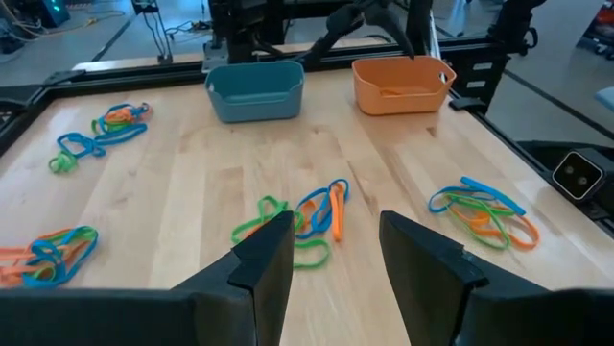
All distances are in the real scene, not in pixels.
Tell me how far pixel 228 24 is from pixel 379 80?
0.956 ft

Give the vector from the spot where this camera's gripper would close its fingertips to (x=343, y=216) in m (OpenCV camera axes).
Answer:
(0.028, 0.026, 0.238)

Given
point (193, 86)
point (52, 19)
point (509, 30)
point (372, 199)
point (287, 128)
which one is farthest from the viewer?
point (52, 19)

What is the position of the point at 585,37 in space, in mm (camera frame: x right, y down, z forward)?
(2539, -1277, 2834)

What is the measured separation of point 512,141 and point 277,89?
380 millimetres

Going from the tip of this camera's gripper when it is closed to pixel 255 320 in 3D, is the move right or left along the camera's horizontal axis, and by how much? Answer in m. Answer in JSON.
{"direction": "left", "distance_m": 0.020}

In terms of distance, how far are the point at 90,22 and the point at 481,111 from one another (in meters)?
4.84

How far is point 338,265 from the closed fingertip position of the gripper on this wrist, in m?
0.20

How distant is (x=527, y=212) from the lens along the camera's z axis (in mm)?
345

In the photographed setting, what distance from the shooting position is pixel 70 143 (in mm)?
465

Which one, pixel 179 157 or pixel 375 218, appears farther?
pixel 179 157

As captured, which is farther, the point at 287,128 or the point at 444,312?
the point at 287,128

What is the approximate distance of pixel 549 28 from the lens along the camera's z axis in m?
2.99

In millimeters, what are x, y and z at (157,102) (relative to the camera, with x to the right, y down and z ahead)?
(-275, -134, 561)

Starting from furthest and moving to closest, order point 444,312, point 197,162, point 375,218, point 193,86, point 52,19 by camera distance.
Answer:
point 52,19 → point 193,86 → point 197,162 → point 375,218 → point 444,312

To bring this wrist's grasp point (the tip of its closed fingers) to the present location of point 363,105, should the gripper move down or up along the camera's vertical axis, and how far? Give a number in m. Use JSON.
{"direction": "up", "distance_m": 0.134}

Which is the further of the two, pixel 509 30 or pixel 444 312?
pixel 509 30

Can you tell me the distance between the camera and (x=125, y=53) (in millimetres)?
3063

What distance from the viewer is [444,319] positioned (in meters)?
0.07

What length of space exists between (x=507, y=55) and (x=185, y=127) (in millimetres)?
707

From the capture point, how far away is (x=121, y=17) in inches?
158.31

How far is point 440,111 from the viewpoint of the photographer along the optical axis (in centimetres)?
51.3

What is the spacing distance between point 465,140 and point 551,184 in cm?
11.8

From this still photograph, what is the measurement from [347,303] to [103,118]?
17.70 inches

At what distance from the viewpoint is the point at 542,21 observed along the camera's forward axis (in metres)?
3.01

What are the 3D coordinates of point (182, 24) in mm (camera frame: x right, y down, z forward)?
(-1366, -1630, 3324)

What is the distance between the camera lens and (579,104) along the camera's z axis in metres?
2.11
